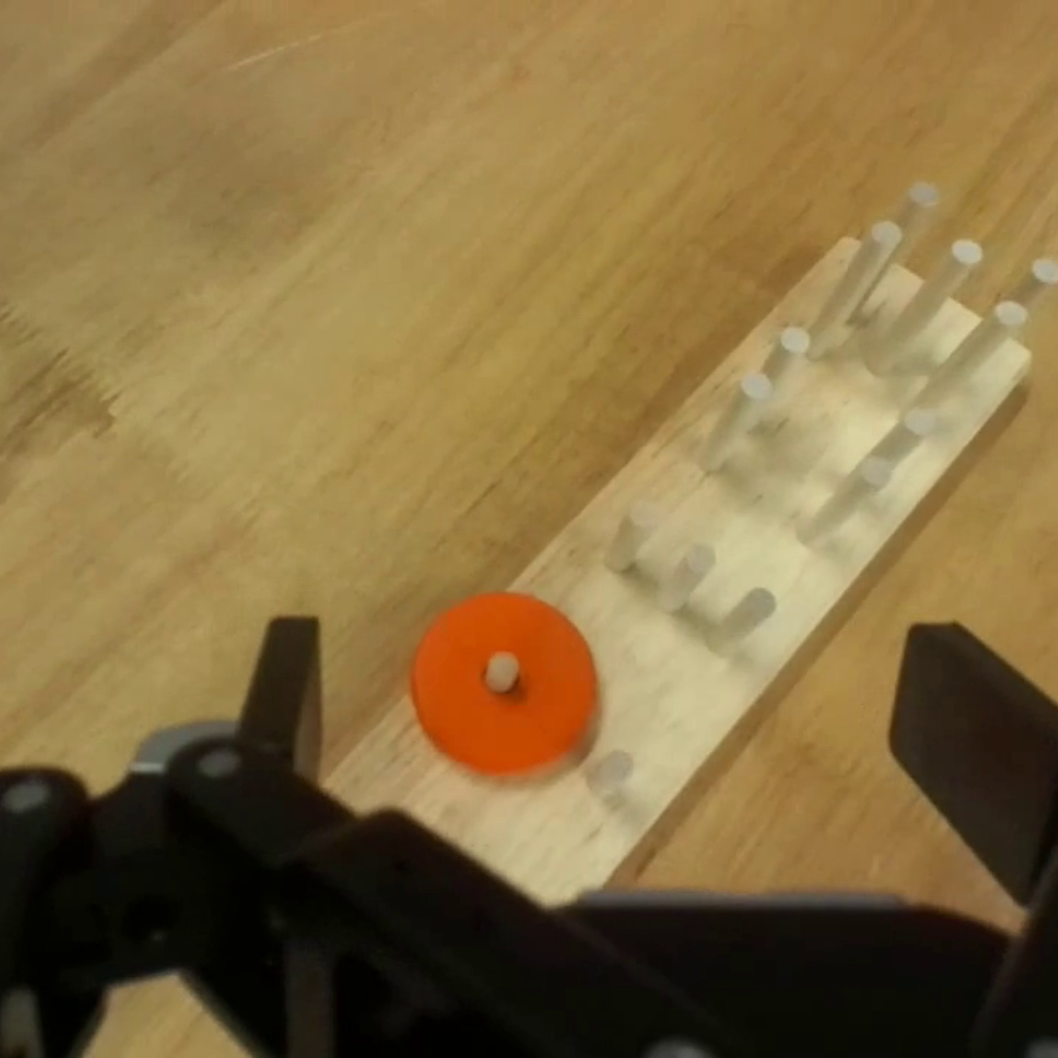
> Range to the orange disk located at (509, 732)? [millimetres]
212
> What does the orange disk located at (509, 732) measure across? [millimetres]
37
